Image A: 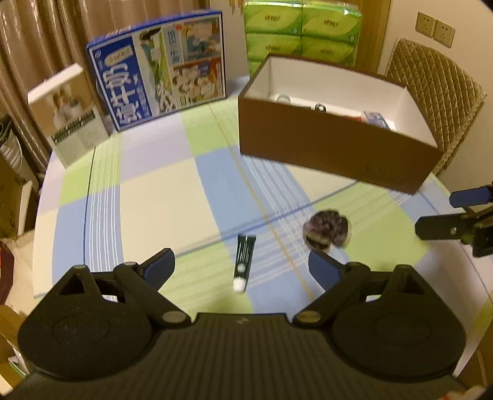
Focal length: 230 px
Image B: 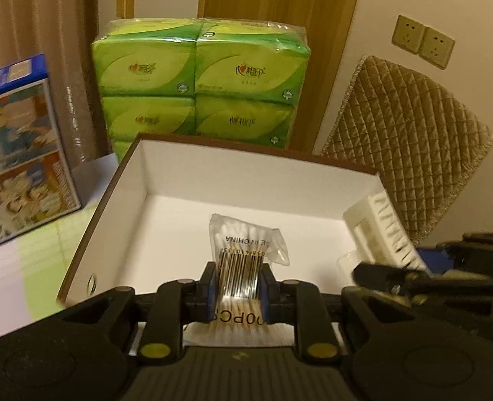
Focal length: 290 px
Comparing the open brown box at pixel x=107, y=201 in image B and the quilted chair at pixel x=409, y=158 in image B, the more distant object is the quilted chair.
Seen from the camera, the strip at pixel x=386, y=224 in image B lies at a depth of 0.17 m.
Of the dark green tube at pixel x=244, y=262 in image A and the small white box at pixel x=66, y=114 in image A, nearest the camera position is the dark green tube.
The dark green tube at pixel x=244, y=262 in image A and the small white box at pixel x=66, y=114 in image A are 0.45 m apart.
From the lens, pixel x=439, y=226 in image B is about 0.73 m away.
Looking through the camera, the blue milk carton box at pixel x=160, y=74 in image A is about 0.42 m away.
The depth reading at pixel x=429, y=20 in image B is 0.52 m.
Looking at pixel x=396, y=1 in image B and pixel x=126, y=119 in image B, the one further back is pixel x=396, y=1 in image B.
